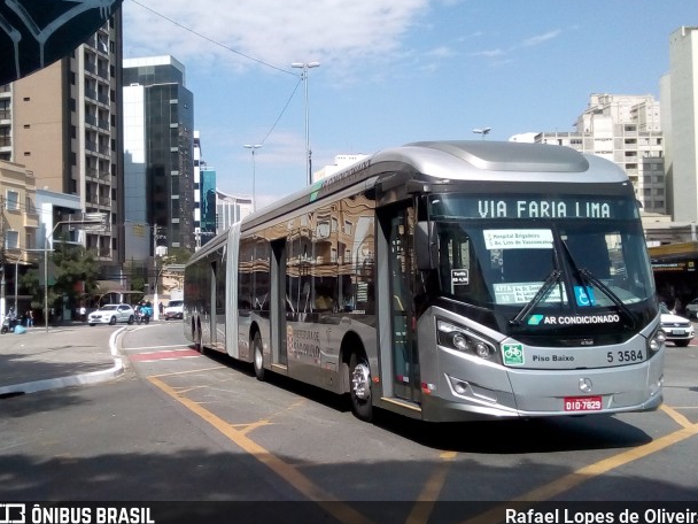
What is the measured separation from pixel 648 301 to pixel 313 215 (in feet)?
17.9

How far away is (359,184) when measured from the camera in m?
10.2

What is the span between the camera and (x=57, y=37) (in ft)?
33.7

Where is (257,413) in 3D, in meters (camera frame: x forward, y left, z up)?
(11.55, 1.38, -2.28)

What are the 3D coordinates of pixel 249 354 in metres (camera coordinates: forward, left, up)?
(16.28, 2.12, -1.97)

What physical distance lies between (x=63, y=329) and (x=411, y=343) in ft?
154

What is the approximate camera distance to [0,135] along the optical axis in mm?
75886

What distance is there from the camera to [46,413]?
12321mm

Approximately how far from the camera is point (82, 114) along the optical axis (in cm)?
7715

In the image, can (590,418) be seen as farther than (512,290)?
Yes

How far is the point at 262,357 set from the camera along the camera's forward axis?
15.4 meters

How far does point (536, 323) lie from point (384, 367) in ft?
7.39

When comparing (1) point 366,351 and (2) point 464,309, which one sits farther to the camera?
(1) point 366,351

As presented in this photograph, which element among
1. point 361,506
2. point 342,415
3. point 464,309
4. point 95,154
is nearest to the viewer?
point 361,506

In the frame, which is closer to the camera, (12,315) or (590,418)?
(590,418)

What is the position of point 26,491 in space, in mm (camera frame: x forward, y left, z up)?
(7113, 3001, -2135)

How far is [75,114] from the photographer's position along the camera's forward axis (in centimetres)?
7665

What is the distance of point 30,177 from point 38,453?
60.2 m

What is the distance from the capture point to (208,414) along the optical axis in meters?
11.5

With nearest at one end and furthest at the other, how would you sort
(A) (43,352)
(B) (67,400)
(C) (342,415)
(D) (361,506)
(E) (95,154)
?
(D) (361,506) < (C) (342,415) < (B) (67,400) < (A) (43,352) < (E) (95,154)

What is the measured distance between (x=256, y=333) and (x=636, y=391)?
9235mm

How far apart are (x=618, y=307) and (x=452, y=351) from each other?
6.02 ft

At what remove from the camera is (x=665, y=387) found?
44.7 feet
